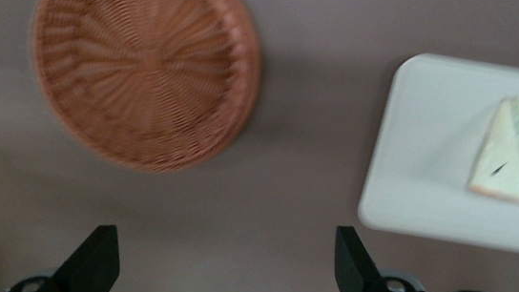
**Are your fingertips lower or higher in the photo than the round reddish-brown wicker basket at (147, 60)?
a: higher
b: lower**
b

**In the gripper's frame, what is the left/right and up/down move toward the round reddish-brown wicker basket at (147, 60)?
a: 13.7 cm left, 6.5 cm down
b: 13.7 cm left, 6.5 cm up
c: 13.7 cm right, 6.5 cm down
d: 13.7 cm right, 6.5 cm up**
b

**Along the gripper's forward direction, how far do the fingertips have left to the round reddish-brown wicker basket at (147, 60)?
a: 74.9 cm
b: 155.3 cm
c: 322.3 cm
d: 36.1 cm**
d

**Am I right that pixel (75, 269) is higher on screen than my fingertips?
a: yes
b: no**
b

